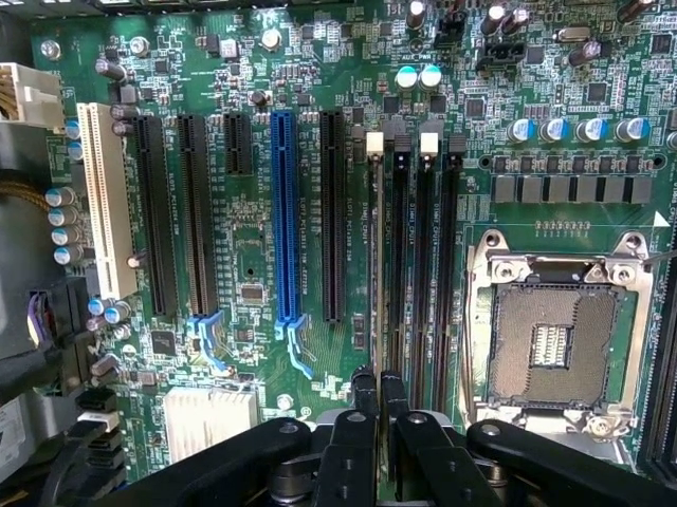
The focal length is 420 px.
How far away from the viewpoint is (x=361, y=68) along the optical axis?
16.9 centimetres

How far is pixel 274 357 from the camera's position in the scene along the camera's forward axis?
201 millimetres

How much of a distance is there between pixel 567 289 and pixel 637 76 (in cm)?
8.7

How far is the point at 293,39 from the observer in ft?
0.558

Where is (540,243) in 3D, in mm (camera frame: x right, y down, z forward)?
(85, -6, 175)

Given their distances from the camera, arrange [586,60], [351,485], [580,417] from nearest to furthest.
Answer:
[351,485]
[586,60]
[580,417]

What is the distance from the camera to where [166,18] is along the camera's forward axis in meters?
0.174

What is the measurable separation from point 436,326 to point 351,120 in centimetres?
9.7

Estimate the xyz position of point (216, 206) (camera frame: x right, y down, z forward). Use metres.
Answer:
(-0.055, -0.023, 0.189)

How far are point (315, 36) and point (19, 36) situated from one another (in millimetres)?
131

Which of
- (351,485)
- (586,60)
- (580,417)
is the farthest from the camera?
(580,417)

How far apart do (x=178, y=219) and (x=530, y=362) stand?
172mm

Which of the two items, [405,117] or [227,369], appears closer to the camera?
[405,117]

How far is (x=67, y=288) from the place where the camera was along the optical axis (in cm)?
19.3

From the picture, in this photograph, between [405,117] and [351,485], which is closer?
[351,485]

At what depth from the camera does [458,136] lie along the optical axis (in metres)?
0.153

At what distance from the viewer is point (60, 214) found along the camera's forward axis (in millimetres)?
190

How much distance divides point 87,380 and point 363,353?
0.145m

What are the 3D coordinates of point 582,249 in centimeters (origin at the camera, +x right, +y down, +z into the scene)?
(10.2, -0.4, 17.3)

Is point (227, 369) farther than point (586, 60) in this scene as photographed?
Yes

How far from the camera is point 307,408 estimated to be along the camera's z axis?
0.671 ft

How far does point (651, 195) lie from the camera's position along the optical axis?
16.5 centimetres

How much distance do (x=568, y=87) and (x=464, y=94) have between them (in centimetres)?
4.0
